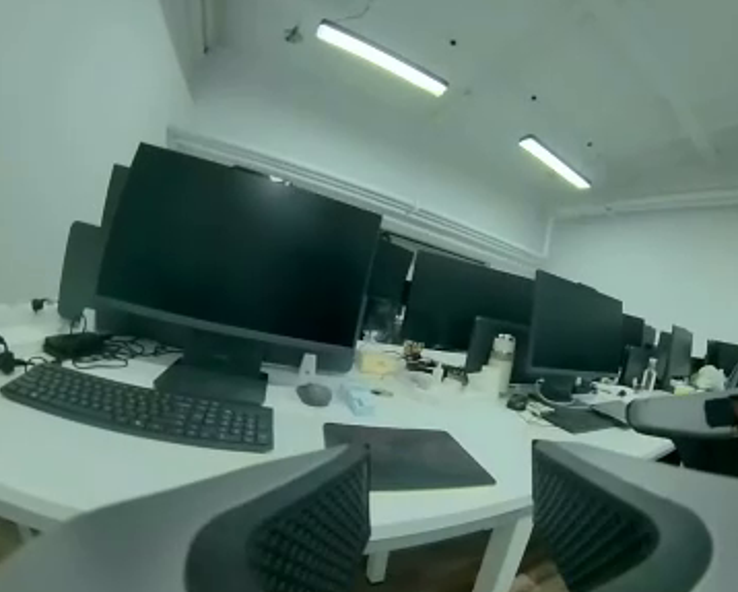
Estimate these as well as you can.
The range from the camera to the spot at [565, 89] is 240 cm.
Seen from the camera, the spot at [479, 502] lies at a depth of 37 cm.
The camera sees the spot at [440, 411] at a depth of 74 cm.
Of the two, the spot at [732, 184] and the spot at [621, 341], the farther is the spot at [732, 184].
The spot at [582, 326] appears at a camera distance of 88 cm.
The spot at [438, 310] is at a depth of 120 cm.
